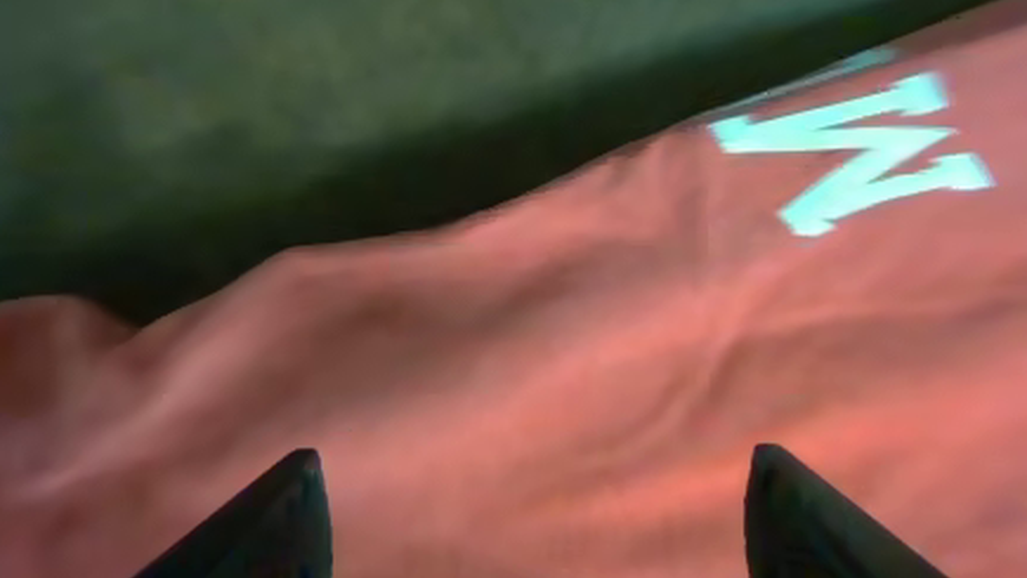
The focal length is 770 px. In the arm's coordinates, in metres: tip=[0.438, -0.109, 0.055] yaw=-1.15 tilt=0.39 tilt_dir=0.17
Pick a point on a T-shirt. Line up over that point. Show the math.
T-shirt: pixel (931, 272)
Going straight down, the gripper lands at: (513, 389)
Error right in the picture: about 0.084 m
Error up in the picture: about 0.018 m
Picture right, in the arm's axes = (cos(yaw), sin(yaw)) = (cos(-1.15), sin(-1.15)) = (0.408, -0.913)
Picture up, in the arm's axes = (-sin(yaw), cos(yaw)) = (0.913, 0.408)
Move = error right * picture right + error up * picture up = 0.084 * (0.408, -0.913) + 0.018 * (0.913, 0.408) = (0.051, -0.069) m
New position = tip + move = (0.438, -0.109) + (0.051, -0.069) = (0.489, -0.178) m
Distance to move = sqrt(0.051^2 + (-0.069)^2) = 0.086 m
Lined up already (within 0.02 m)? 0.086 >= 0.02, so no
